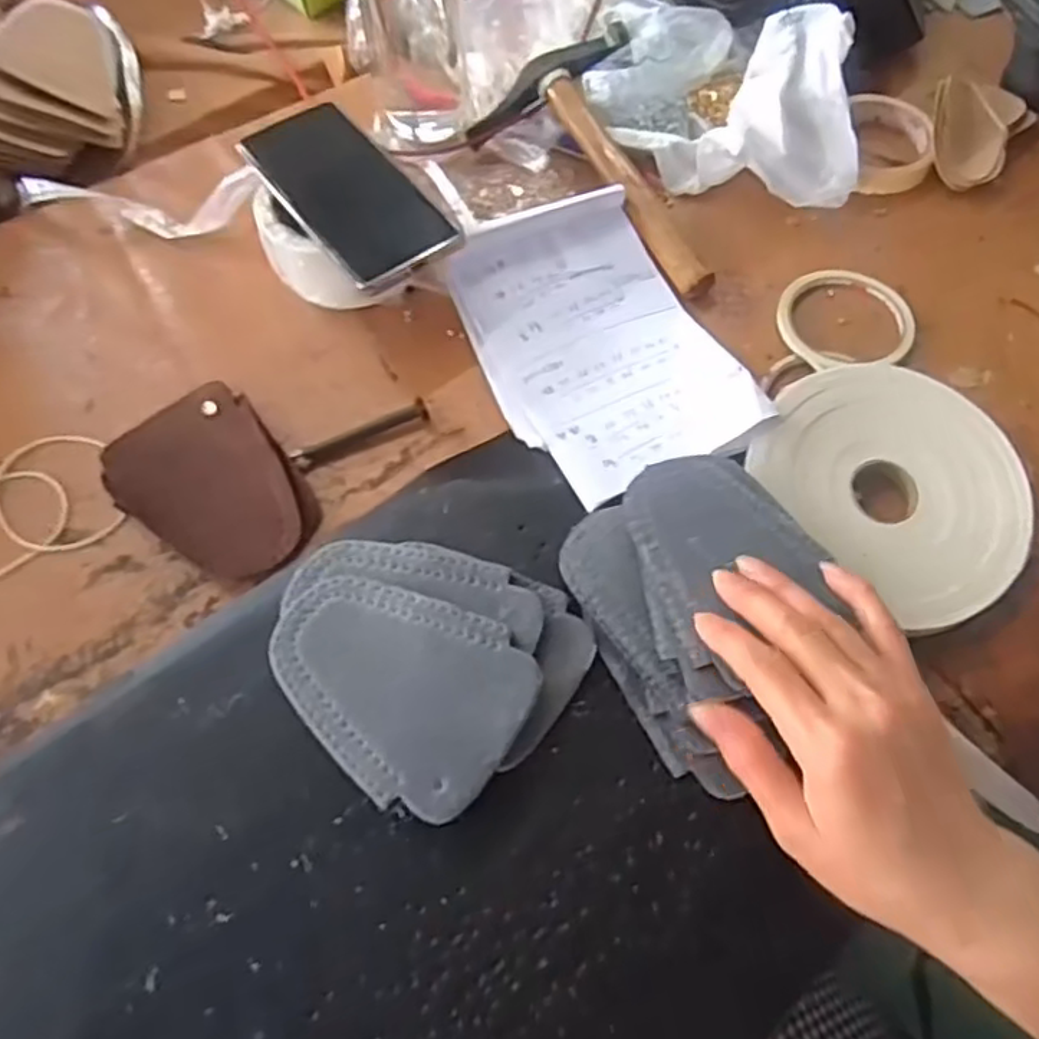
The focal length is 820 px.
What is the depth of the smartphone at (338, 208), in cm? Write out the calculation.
Edge pixels: (277, 121), (418, 268)
Physical size across the line of sight: about 13.1 cm
Size in pixels = sqrt((418 - 277)^2 + (268 - 121)^2) = 204 px
Depth = focal length * physical size / size in pixels = 820 * 13.1 / 204 = 52.7 cm
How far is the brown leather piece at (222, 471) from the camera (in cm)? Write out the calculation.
Edge pixels: (157, 412), (267, 577)
Physical size across the line of sight: about 11.4 cm
Size in pixels = sqrt((267 - 157)^2 + (577 - 412)^2) = 198 px
Depth = focal length * physical size / size in pixels = 820 * 11.4 / 198 = 47.2 cm
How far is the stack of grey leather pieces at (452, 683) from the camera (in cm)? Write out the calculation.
Edge pixels: (323, 545), (517, 764)
Physical size across the line of sight: about 14.5 cm
Size in pixels = sqrt((517 - 323)^2 + (764 - 545)^2) = 293 px
Depth = focal length * physical size / size in pixels = 820 * 14.5 / 293 = 40.6 cm
